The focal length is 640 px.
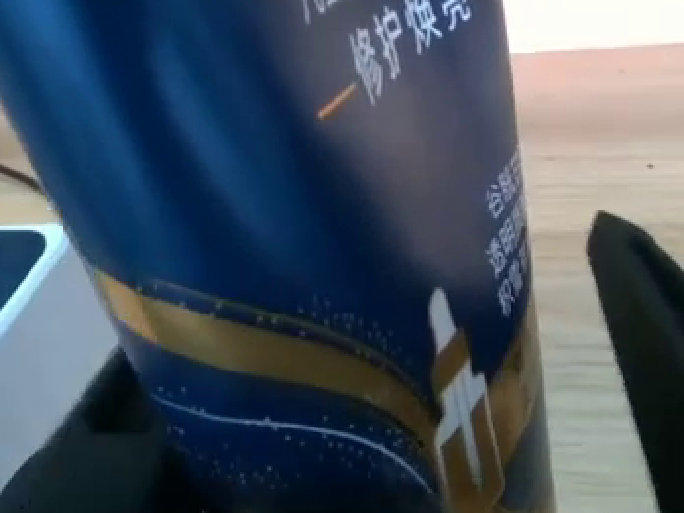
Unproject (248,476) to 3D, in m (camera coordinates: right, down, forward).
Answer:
(-0.010, 0.024, 0.069)

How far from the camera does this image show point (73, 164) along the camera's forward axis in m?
0.053

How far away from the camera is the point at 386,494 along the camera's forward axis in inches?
2.90

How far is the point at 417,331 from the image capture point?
0.069 meters

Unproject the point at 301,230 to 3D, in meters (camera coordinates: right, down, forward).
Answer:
(-0.003, -0.002, 0.057)

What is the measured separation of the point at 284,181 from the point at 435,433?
0.038 m

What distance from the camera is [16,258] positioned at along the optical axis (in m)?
0.164

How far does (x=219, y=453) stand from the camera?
69 mm

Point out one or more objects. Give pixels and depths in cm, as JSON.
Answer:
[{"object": "tube", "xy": [282, 205], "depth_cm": 5.6}]

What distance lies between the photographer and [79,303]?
173 mm

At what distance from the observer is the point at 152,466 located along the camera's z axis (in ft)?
0.243

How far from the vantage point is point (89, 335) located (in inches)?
7.05
